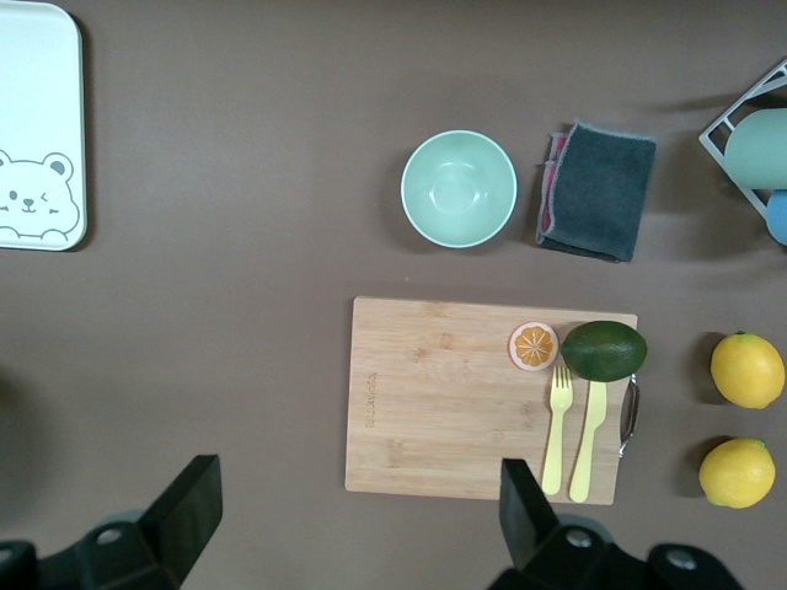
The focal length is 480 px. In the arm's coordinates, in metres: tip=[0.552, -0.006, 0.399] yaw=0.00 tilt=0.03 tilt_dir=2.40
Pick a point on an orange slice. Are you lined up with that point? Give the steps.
Orange slice: at (534, 347)
Going straight down, the gripper lands at: (390, 315)
Gap right in the image ≈ 0.165 m
Gap up in the image ≈ -0.039 m
Image right, in the arm's axes = (cos(yaw), sin(yaw)) = (cos(0.00), sin(0.00)) = (1.000, 0.000)
Image up, in the arm's axes = (-sin(yaw), cos(yaw)) = (0.000, 1.000)
Move = gap right · image right + gap up · image up = 0.165 · (1.000, 0.000) + (-0.039) · (0.000, 1.000) = (0.165, -0.039) m
New position = tip + move = (0.552, -0.006) + (0.165, -0.039) = (0.717, -0.045) m
Length of the move = √(0.165² + (-0.039)²) = 0.170 m
Lined up (within 0.02 m)? 0.170 ≥ 0.02, so no
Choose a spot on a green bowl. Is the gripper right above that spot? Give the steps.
Green bowl: at (458, 178)
Going straight down, the gripper lands at: (390, 315)
Gap right in the image ≈ 0.078 m
Gap up in the image ≈ 0.153 m
Image right, in the arm's axes = (cos(yaw), sin(yaw)) = (cos(0.00), sin(0.00)) = (1.000, 0.000)
Image up, in the arm's axes = (-sin(yaw), cos(yaw)) = (0.000, 1.000)
Move = gap right · image right + gap up · image up = 0.078 · (1.000, 0.000) + 0.153 · (0.000, 1.000) = (0.078, 0.153) m
New position = tip + move = (0.552, -0.006) + (0.078, 0.153) = (0.630, 0.147) m
Length of the move = √(0.078² + 0.153²) = 0.172 m
Lined up (within 0.02 m)? 0.172 ≥ 0.02, so no
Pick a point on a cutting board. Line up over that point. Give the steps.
Cutting board: at (444, 406)
Going straight down, the gripper lands at: (390, 315)
Gap right in the image ≈ 0.062 m
Gap up in the image ≈ -0.109 m
Image right, in the arm's axes = (cos(yaw), sin(yaw)) = (cos(0.00), sin(0.00)) = (1.000, 0.000)
Image up, in the arm's axes = (-sin(yaw), cos(yaw)) = (0.000, 1.000)
Move = gap right · image right + gap up · image up = 0.062 · (1.000, 0.000) + (-0.109) · (0.000, 1.000) = (0.062, -0.109) m
New position = tip + move = (0.552, -0.006) + (0.062, -0.109) = (0.614, -0.115) m
Length of the move = √(0.062² + (-0.109)²) = 0.125 m
Lined up to begin with (within 0.02 m)? 0.125 ≥ 0.02, so no
